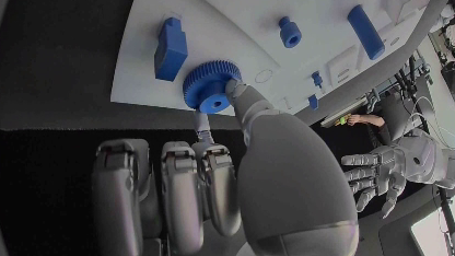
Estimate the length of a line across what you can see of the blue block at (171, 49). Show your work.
Physical size ≈ 3.1 cm
Edge pixels: (165, 80), (178, 18)
Size in the image = sqrt((178 - 165)^2 + (80 - 18)^2) = 63 px
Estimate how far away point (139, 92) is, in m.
0.110
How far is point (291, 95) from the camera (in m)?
0.254
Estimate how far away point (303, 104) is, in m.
0.330
